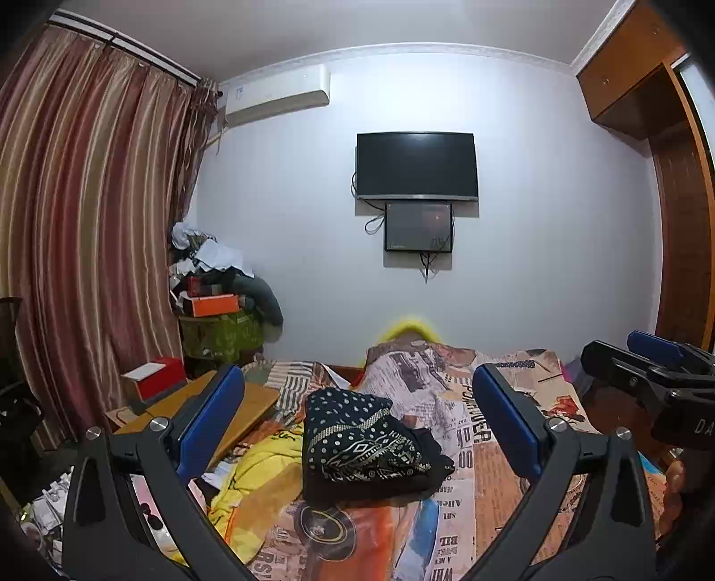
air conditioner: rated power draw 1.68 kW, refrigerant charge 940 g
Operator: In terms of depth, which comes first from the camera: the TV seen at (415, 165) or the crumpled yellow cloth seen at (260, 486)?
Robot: The crumpled yellow cloth.
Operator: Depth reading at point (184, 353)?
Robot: 4.8 ft.
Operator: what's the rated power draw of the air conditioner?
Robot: 1.68 kW
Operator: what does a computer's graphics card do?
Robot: it processes and renders the images that get shown on the screen.
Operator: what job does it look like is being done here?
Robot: folding clothes on a bed
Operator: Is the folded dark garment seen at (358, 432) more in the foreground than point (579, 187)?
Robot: Yep.
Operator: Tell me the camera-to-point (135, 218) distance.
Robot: 3.9 ft.
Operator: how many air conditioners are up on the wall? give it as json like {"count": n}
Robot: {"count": 1}
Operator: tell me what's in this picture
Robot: a bedroom seen from between gripper jaws with blue pads, with a dark patterned garment on a bed with a newspaper-print cover, a screen on the wall and striped curtains on the left.
